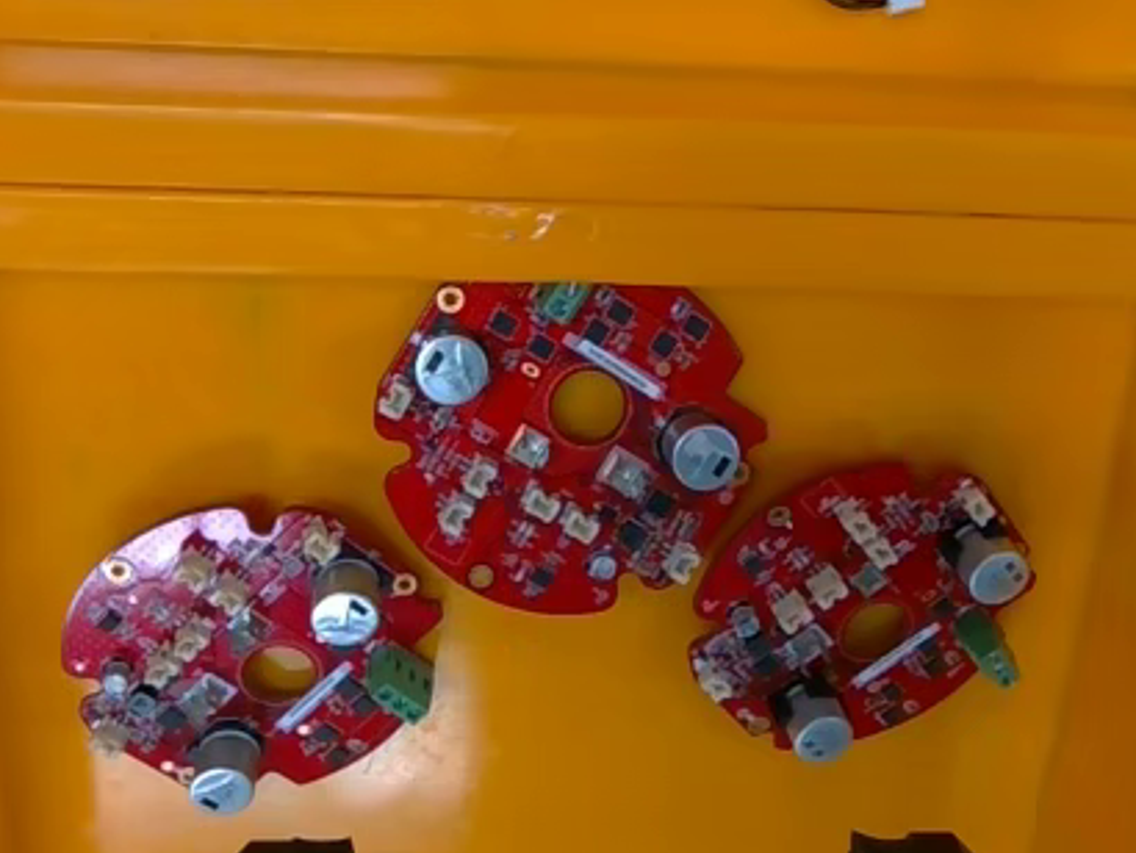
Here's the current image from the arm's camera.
### For a two-finger grasp, how wide is the round red circuit board at (782, 602) (centimeters)? Format: JSON
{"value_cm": 8.9}

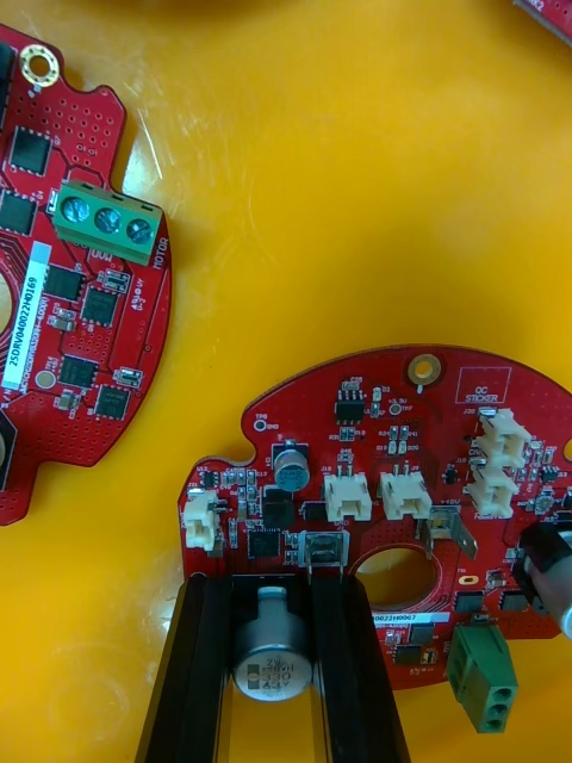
### For a two-finger grasp, how wide is the silver cylinder at (273, 656) (centimeters)? Format: JSON
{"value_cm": 1.3}

